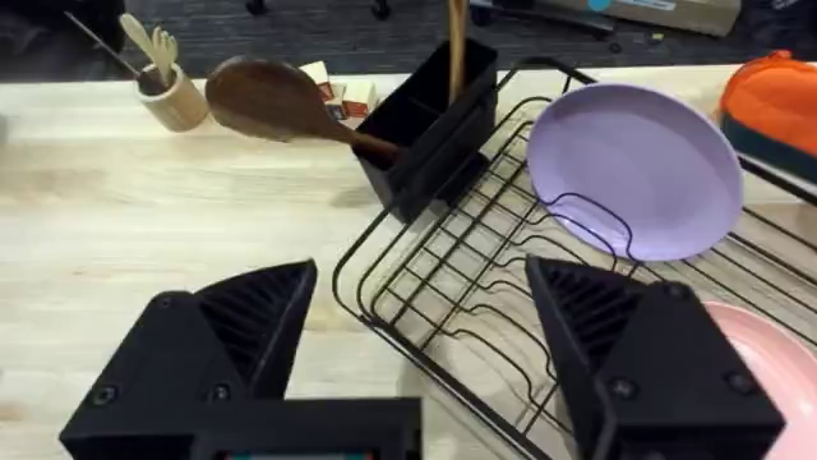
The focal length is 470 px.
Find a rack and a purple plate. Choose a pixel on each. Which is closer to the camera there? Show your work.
Rack: pixel (429, 283), depth ≈ 46.6 cm
Purple plate: pixel (626, 148), depth ≈ 39.8 cm
Depths: 39.8 < 46.6
Answer: purple plate
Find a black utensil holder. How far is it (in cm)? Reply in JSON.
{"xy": [441, 129], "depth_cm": 40.0}
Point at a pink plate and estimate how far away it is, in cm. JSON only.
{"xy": [781, 362], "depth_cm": 37.1}
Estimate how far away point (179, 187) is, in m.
0.54
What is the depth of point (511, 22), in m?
1.89
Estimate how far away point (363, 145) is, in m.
0.39
